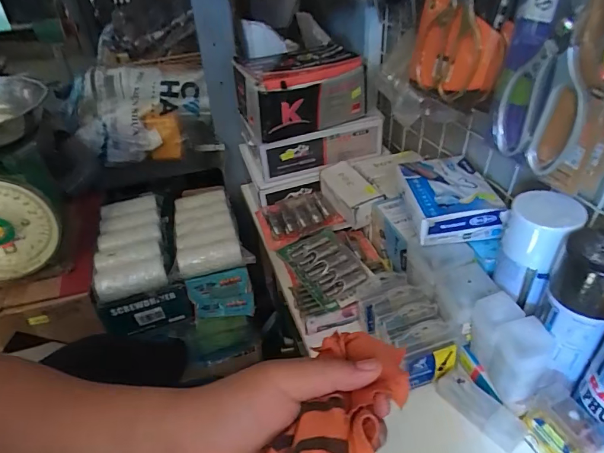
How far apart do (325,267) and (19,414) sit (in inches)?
14.87

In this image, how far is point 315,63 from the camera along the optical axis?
2.128 ft

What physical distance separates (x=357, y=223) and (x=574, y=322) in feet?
1.061

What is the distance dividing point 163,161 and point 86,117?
0.524ft

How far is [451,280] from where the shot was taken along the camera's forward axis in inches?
18.50

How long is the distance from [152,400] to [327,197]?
0.473 meters

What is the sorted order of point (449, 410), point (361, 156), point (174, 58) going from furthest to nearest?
1. point (174, 58)
2. point (361, 156)
3. point (449, 410)

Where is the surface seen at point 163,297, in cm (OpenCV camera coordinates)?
(-19.9, 10.3, 58.0)

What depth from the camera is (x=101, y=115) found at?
75.0cm

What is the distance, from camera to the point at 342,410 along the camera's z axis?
0.239 metres

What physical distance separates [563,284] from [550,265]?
0.023m

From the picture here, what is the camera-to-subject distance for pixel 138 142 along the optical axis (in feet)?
2.421

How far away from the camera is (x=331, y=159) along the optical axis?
0.706 metres

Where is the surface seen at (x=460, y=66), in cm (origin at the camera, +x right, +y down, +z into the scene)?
(18.7, -18.8, 47.3)

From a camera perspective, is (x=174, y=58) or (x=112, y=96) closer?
(x=112, y=96)

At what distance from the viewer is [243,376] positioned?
0.836ft

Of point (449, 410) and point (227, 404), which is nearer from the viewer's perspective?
point (227, 404)

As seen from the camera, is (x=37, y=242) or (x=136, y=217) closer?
(x=37, y=242)

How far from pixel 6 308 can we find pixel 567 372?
654 millimetres

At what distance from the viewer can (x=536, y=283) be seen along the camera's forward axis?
409 millimetres

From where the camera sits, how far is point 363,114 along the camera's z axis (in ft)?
2.225

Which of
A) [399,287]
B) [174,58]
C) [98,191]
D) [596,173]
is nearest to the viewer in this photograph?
[596,173]

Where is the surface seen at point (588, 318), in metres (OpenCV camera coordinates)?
(0.251, 0.081, 0.351)
